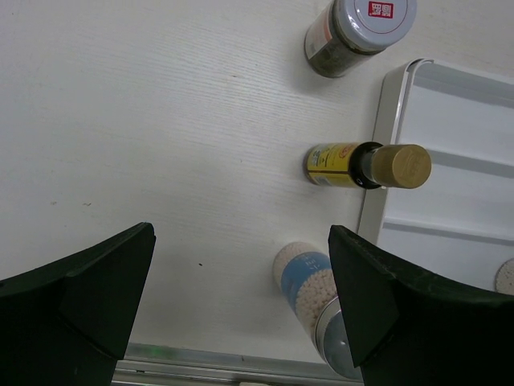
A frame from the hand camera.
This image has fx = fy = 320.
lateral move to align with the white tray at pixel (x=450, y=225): right 0.239 m
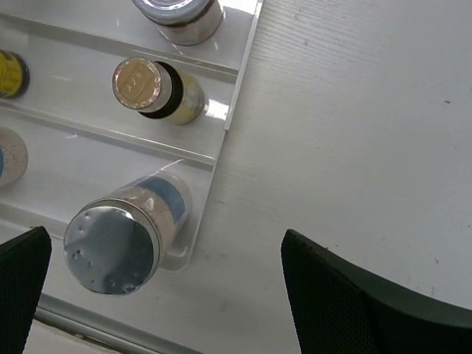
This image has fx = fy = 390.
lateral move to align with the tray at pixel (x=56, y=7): left 0.111 m
